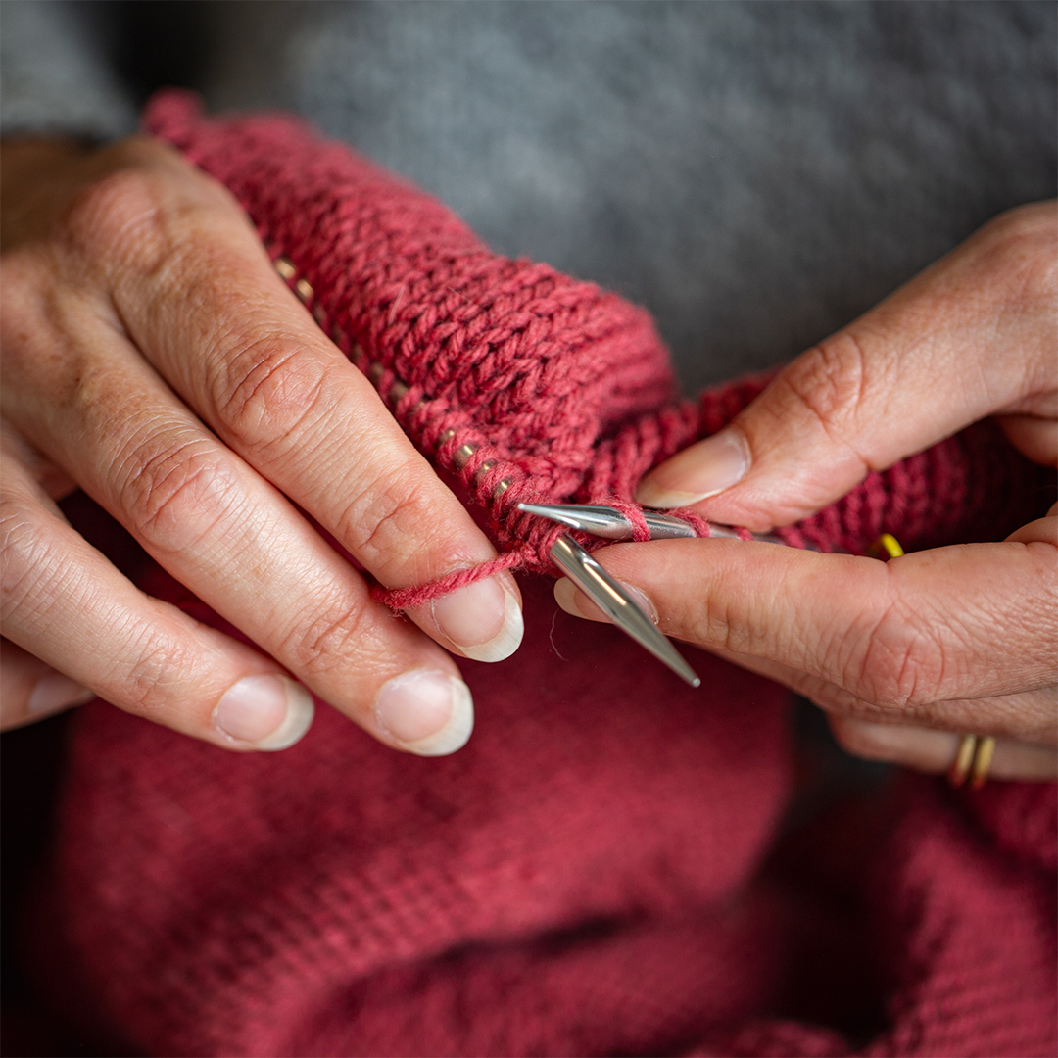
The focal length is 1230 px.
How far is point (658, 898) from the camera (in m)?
0.289
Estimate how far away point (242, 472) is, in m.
0.217
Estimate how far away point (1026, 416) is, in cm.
23.3
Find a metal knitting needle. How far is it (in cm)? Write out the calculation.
Position in the image: (622, 525)
Edges: (518, 507), (781, 542)
Span in pixels = √((781 − 518)² + (542 − 507)²) = 265 px
True span ≈ 4.5 cm
Depth = focal length × true span ÷ span in pixels = 1230 × 4.5 ÷ 265 = 20.9 cm
